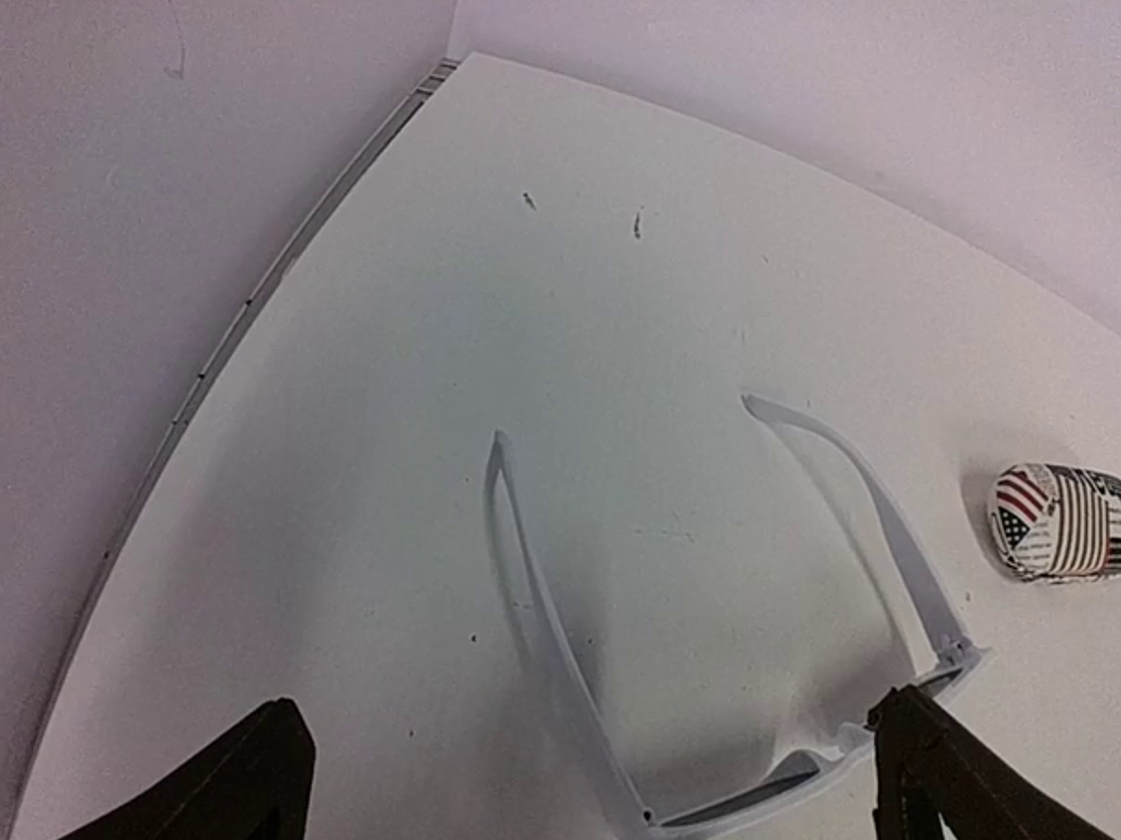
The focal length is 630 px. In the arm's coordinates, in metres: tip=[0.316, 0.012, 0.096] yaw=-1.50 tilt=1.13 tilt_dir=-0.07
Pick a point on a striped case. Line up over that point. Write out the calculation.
Striped case: pixel (1066, 521)
Going straight down, the gripper lands at: (487, 793)
Gap right in the image ≈ 0.275 m
Gap up in the image ≈ 0.102 m
Image right, in the arm's axes = (cos(yaw), sin(yaw)) = (cos(-1.50), sin(-1.50)) = (0.071, -0.997)
Image up, in the arm's axes = (-sin(yaw), cos(yaw)) = (0.997, 0.071)
Move = gap right * image right + gap up * image up = 0.275 * (0.071, -0.997) + 0.102 * (0.997, 0.071) = (0.121, -0.267) m
Goal = tip + move = (0.316, 0.012) + (0.121, -0.267) = (0.437, -0.255) m
Length of the move = sqrt(0.121^2 + (-0.267)^2) = 0.293 m
Lined up already (within 0.02 m)? 0.293 >= 0.02, so no
